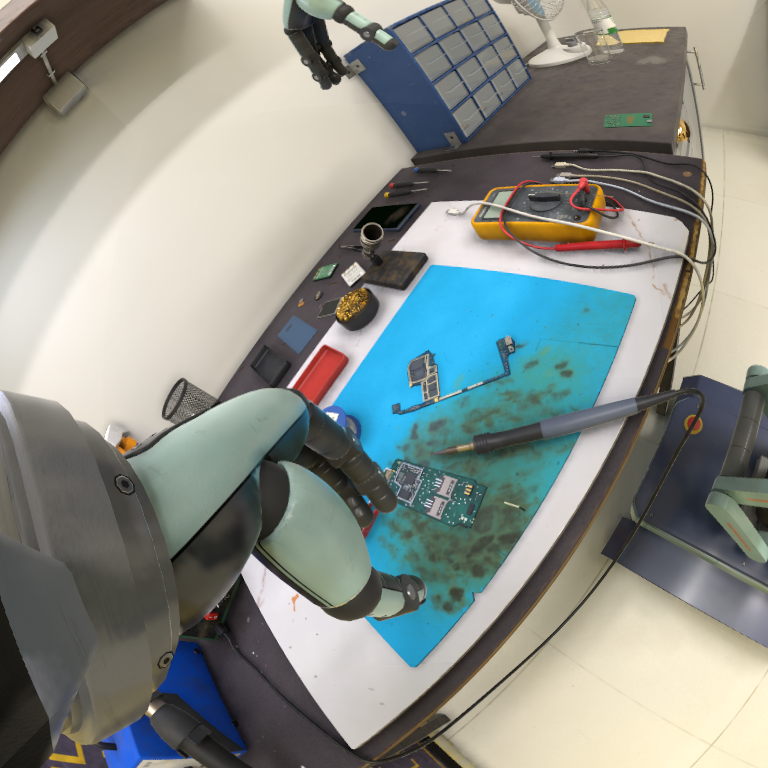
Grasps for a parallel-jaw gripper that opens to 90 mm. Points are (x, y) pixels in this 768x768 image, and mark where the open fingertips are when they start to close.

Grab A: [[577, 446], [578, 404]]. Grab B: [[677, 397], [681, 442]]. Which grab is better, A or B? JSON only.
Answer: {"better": "A", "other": "finger_hits_object"}

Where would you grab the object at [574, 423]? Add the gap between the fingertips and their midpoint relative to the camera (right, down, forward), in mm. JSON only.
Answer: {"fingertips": [[558, 407], [566, 450]], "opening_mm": 37, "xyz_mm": [135, 34, 246]}

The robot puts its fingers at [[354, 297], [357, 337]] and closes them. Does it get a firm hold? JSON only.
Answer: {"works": true}

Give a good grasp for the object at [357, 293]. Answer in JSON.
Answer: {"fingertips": [[339, 334], [382, 290]]}

